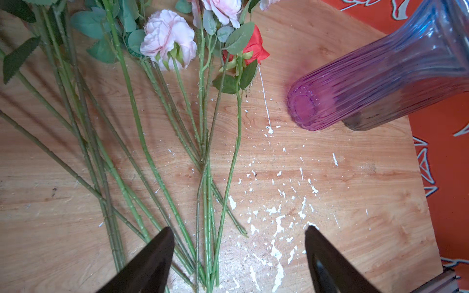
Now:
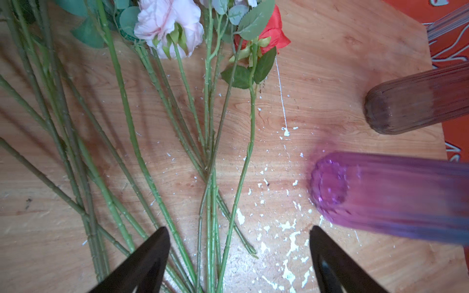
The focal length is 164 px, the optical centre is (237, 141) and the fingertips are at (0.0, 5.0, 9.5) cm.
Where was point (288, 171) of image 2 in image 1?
[273, 163]
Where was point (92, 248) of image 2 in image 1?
[108, 227]
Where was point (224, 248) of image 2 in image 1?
[219, 228]
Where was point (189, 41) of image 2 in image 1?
[185, 56]
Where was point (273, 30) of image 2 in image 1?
[255, 45]
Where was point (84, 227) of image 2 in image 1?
[101, 210]
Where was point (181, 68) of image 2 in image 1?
[179, 78]
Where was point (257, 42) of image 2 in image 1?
[242, 55]
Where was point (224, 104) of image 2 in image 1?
[216, 107]
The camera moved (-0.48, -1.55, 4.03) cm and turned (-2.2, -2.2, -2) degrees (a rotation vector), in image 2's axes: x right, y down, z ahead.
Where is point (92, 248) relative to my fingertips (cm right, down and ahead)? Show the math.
Match in image 1: (108, 227)
Lens distortion: small
With the camera's turn undone = (108, 227) rotated by (2.2, 2.2, 2) degrees = (117, 213)
Shift in y = 213 − 248 = -35 px
Pixels from centre = 213 − 141 = 72 px
Depth = (focal length × move down − pixels from centre × move ahead) / shift = (164 × (-1.55) − 72 × 4.03) / (-35) = (-254.2 − 290.16) / (-35) = -544.36 / (-35) = 15.6 cm
Right of the camera ≈ -13.8 cm
Down from the camera ≈ 9.5 cm
Offset = (right, down, depth) − fingertips = (-13.8, 9.5, 15.6) − (0.0, 5.0, 9.5) = (-13.8, 4.5, 6.1) cm
If I closed now, would that point be between the fingertips? no
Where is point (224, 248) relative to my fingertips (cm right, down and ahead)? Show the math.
Match in image 1: (219, 228)
Lens distortion: small
With the camera's turn undone = (219, 228) rotated by (2.2, 2.2, 2) degrees = (223, 219)
Shift in y = 219 − 248 = -29 px
Pixels from centre = 219 − 141 = 78 px
Depth = (focal length × move down − pixels from centre × move ahead) / shift = (164 × (-1.55) − 78 × 4.03) / (-29) = (-254.2 − 314.34) / (-29) = -568.54 / (-29) = 19.6 cm
Right of the camera ≈ -1.5 cm
Down from the camera ≈ 12.0 cm
Offset = (right, down, depth) − fingertips = (-1.5, 12.0, 19.6) − (0.0, 5.0, 9.5) = (-1.5, 7.0, 10.1) cm
If I closed now, would that point be between the fingertips? no
